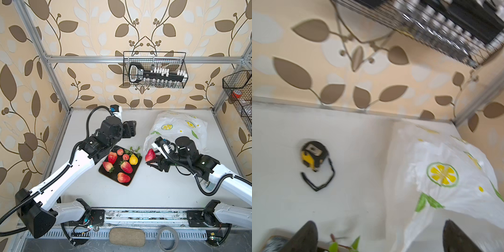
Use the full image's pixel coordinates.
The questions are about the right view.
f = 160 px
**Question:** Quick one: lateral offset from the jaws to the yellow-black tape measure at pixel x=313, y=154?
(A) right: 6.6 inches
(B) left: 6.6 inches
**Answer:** (B) left: 6.6 inches

